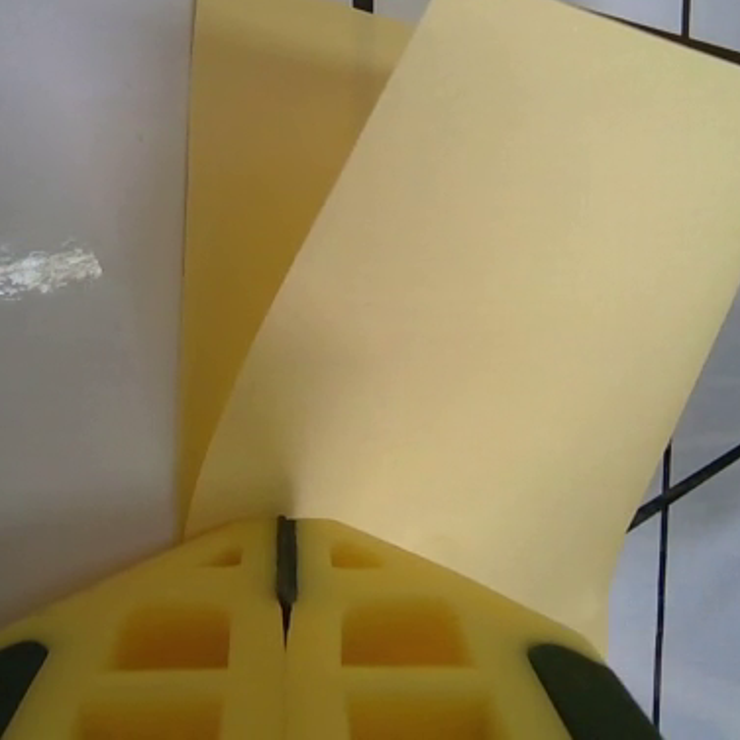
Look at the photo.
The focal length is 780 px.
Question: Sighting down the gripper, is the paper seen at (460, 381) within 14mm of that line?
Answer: nope

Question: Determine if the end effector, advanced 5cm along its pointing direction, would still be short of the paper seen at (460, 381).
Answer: nope

